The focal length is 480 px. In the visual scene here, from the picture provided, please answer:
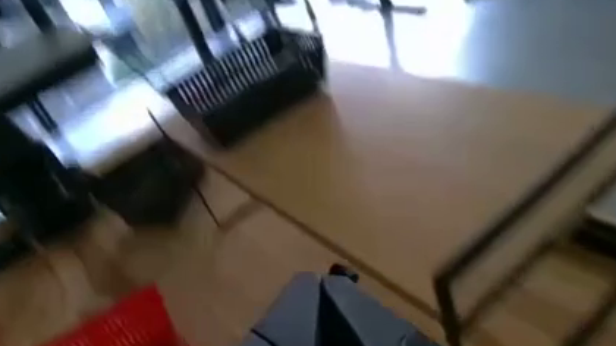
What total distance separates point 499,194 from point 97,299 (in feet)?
1.586

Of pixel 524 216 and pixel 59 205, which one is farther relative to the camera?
pixel 59 205

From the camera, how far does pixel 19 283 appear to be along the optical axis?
646 millimetres

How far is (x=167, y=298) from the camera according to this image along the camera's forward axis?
53.3cm

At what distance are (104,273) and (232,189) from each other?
20.7 centimetres

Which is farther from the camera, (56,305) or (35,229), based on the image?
(35,229)

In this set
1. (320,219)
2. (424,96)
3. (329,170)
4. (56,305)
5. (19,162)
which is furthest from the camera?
(19,162)

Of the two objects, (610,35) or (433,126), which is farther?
(610,35)

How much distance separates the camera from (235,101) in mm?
471

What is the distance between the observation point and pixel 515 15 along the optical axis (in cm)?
292.9

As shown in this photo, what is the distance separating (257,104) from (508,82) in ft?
7.174

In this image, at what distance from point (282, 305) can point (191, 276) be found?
1.636 ft

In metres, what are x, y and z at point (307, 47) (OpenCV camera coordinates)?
(-0.002, -0.130, 0.510)

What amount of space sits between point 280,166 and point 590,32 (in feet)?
8.612

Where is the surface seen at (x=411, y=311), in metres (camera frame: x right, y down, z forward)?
(0.093, 0.126, 0.431)

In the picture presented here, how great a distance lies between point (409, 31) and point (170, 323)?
3035 mm

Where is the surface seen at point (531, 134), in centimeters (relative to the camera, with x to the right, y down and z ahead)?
(15.6, -2.7, 34.7)

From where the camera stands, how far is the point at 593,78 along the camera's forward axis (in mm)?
2197

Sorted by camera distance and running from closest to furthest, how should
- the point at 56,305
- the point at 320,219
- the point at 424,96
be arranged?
the point at 320,219
the point at 424,96
the point at 56,305

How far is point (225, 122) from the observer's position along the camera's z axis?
1.516ft

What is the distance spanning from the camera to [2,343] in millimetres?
552

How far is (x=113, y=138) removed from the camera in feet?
3.033

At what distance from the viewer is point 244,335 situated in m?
0.461
